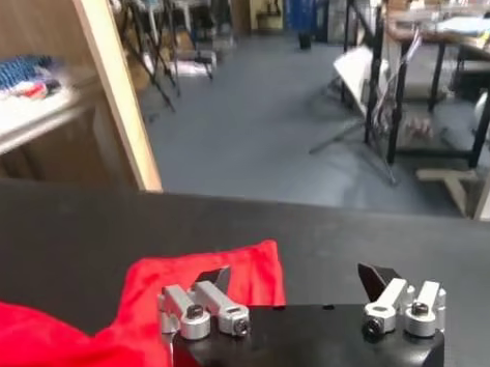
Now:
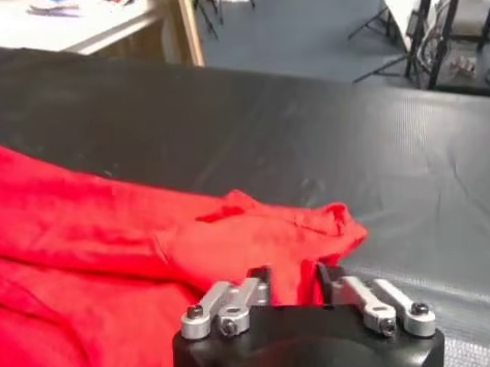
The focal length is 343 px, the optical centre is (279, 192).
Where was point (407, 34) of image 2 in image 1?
[362, 102]
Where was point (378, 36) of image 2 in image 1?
[334, 102]
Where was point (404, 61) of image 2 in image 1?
[362, 128]
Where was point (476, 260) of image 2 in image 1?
out of view
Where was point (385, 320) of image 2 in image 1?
moved
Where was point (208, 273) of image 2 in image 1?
out of view
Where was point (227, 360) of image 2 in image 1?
on the gripper
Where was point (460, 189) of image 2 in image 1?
out of view
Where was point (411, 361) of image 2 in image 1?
on the gripper
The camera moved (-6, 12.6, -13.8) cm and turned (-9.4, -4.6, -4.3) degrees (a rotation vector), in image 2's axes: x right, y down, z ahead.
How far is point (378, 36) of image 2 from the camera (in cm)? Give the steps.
Match in image 1: (334, 102)
Lens distortion: small
Corrected for the turn = (334, 102) rotated by (9.4, 4.6, 4.3) degrees = (376, 42)
Disparity in y = 42 − 36 = 6 px, too small to triangulate
Estimated depth ≈ 305.8 cm
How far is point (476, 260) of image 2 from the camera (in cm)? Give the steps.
Match in image 1: out of view, so can't triangulate
Estimated depth ≈ 28.7 cm
